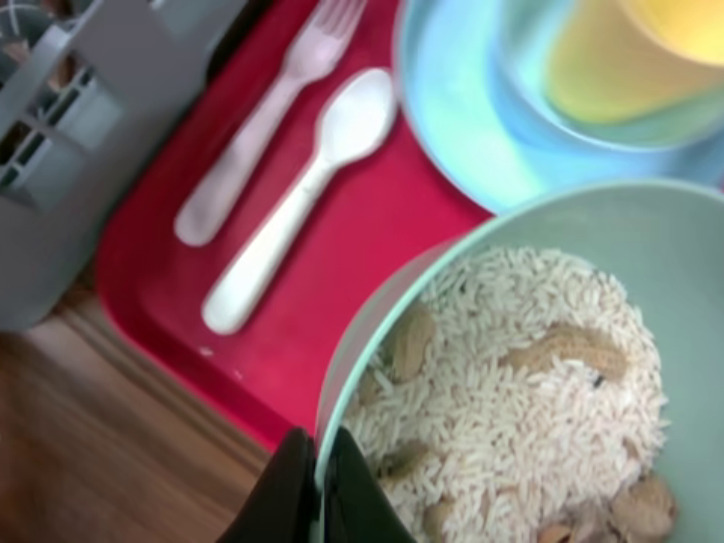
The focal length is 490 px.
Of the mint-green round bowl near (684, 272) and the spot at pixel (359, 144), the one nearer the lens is the mint-green round bowl near (684, 272).
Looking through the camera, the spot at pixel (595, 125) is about 25.2 cm away.
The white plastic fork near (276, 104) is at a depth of 25.7 cm.
